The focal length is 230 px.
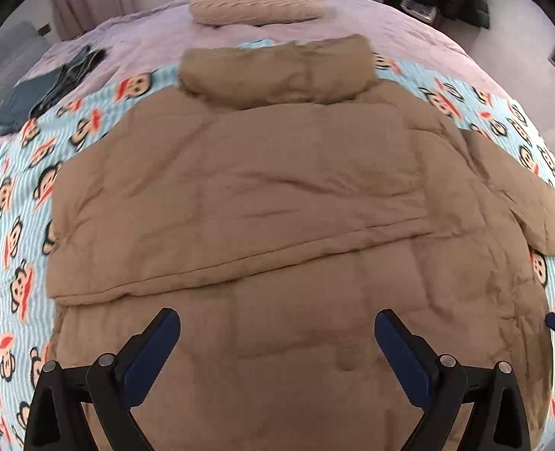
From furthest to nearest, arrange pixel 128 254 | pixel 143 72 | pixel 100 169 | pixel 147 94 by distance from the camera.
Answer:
pixel 143 72 > pixel 147 94 > pixel 100 169 > pixel 128 254

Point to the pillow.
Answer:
(258,2)

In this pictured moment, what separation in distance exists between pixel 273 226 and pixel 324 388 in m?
0.111

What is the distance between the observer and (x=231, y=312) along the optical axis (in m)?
0.140

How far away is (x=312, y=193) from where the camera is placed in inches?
6.64

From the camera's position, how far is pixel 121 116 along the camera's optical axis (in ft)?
0.831

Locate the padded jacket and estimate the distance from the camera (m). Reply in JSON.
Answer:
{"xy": [274, 195], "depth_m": 0.166}

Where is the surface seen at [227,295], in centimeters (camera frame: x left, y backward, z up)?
(3.3, -14.6, -4.6)

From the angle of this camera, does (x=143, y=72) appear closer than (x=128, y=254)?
No

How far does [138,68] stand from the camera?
12.87 inches

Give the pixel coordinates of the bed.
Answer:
(406, 33)

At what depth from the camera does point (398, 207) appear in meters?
0.175

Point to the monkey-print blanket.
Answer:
(11, 219)

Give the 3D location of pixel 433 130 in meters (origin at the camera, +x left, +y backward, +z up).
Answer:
(-0.181, -0.211, 0.115)

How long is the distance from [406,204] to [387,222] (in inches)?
1.11

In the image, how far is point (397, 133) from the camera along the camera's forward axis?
0.634 ft

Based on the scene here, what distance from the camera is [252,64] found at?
199mm

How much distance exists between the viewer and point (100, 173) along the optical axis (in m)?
0.172

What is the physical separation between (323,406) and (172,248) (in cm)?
14.6

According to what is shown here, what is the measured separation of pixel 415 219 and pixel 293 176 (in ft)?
0.352

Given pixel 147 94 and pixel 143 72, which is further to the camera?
pixel 143 72
